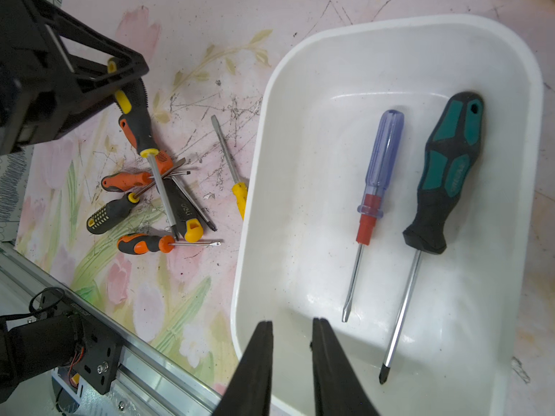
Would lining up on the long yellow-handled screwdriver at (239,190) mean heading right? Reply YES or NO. NO
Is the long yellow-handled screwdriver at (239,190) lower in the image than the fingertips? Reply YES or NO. NO.
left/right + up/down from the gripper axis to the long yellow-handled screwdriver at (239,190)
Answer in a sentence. The in-plane displacement from the gripper axis to the long yellow-handled screwdriver at (239,190) amounts to 5.5 cm to the left and 2.2 cm down.
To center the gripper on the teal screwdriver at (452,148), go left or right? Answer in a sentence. Relative to my fingers, the teal screwdriver at (452,148) is on my right.
